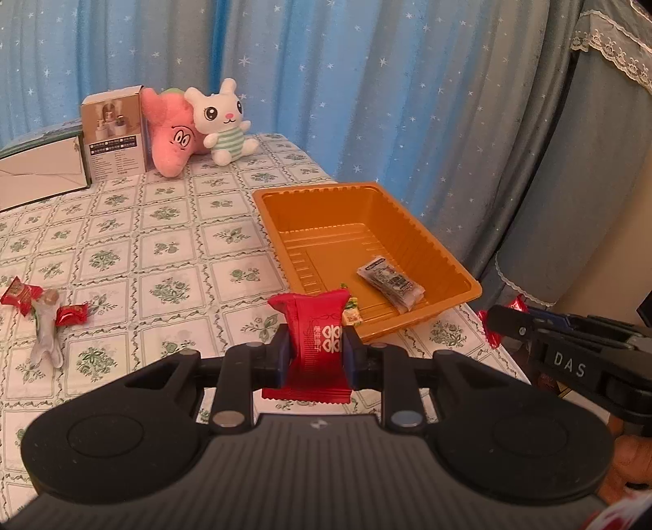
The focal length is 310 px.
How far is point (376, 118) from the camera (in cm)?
86.1
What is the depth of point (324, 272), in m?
0.408
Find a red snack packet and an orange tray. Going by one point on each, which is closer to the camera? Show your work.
Red snack packet: pixel (316, 347), depth ≈ 13.6 cm
Orange tray: pixel (367, 248), depth ≈ 46.2 cm
Depths: 13.6 < 46.2
Closer to the camera: red snack packet
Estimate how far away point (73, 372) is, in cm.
23.2
